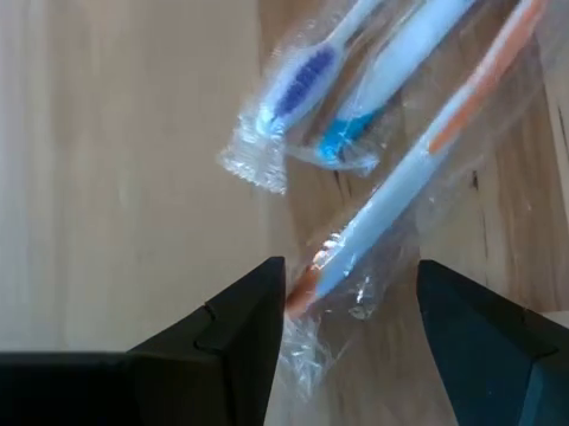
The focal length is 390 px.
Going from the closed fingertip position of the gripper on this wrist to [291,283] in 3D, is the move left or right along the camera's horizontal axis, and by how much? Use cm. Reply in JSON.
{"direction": "left", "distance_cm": 1.8}

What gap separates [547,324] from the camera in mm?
64

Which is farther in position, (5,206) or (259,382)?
(5,206)

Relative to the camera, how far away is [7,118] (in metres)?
0.135

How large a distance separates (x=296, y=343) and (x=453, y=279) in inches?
1.90

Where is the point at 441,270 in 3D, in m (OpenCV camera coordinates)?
(0.040, 0.015, 0.094)

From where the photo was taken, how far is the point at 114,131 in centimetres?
12.9

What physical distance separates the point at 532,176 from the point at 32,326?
15.8 cm

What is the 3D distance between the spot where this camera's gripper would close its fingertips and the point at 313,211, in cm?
2.4

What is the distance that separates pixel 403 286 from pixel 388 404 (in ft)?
0.108

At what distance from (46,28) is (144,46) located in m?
0.036

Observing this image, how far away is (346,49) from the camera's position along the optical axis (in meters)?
0.119

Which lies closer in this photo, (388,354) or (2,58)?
(388,354)

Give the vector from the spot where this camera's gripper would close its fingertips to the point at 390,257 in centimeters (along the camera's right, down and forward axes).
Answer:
(1.1, -0.7, 0.1)

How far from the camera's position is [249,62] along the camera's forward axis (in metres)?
0.125

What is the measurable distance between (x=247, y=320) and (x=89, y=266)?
0.075 m

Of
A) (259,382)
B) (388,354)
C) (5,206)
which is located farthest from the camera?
(5,206)

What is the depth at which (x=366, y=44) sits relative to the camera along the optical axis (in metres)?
0.117

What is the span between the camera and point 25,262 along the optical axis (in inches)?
5.01

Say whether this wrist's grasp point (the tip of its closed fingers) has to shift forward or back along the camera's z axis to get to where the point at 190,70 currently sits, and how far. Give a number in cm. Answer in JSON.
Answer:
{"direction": "forward", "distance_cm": 2.0}

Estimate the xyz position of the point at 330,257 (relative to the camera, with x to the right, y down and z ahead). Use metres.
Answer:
(0.013, 0.013, 0.108)

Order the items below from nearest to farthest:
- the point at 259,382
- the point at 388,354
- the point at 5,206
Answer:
the point at 259,382
the point at 388,354
the point at 5,206

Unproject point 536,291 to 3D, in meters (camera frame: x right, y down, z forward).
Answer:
(0.072, 0.022, 0.102)

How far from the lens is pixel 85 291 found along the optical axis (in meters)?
0.123

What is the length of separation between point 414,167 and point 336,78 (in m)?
0.036

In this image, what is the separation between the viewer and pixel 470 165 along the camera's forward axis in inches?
4.29
